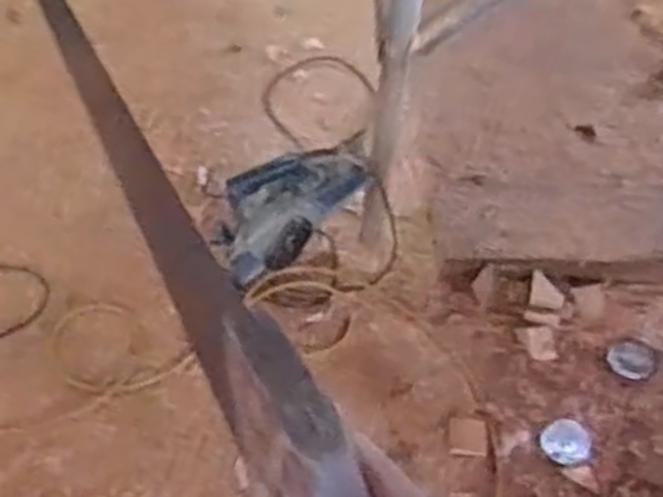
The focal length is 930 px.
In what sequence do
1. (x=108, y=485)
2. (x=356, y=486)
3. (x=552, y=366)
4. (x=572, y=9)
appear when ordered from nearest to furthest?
(x=356, y=486) < (x=108, y=485) < (x=552, y=366) < (x=572, y=9)

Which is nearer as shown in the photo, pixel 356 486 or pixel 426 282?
pixel 356 486

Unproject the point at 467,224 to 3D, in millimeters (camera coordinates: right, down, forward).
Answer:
(270, -47, 1894)

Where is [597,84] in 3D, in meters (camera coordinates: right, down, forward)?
(0.594, -0.368, 2.153)

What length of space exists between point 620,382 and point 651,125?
74.3cm

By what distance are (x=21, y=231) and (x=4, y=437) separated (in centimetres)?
45.4

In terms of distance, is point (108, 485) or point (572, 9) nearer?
point (108, 485)

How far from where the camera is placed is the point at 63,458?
5.188ft

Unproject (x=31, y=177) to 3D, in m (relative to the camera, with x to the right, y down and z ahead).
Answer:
(-0.644, -0.154, 1.947)

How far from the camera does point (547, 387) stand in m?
1.711

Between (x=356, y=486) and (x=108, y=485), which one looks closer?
(x=356, y=486)

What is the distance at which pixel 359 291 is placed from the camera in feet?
5.961

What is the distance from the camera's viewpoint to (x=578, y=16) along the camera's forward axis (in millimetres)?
2257

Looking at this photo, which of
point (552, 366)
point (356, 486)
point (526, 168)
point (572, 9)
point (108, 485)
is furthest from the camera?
point (572, 9)

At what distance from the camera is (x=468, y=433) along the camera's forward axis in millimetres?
1665

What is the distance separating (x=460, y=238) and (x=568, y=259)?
0.676ft

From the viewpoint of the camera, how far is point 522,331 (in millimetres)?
1772

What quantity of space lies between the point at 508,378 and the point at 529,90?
73.3 centimetres

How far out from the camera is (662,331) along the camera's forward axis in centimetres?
182.5

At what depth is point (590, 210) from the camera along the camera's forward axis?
1.924 m

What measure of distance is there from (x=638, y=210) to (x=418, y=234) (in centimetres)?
45.5

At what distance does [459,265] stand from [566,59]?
24.94 inches

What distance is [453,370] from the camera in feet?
5.690
